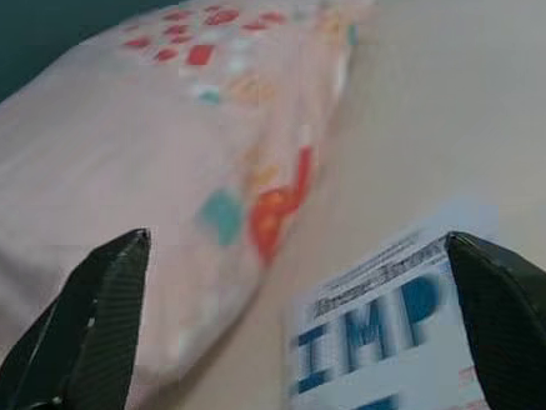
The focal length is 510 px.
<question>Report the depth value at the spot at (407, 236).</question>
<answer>32.9 centimetres</answer>
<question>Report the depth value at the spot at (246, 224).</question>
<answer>31.5 centimetres</answer>
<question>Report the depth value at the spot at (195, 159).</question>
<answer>32.7 centimetres</answer>
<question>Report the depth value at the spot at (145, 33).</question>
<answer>49.7 centimetres</answer>
